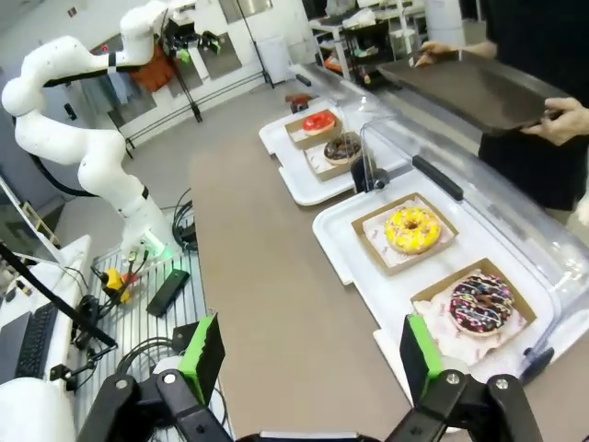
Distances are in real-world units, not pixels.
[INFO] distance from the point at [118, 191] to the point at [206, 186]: 10.1 inches
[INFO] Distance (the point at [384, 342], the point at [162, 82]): 161.7 inches
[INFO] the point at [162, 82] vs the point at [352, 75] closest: the point at [352, 75]
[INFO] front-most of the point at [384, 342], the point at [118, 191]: the point at [384, 342]
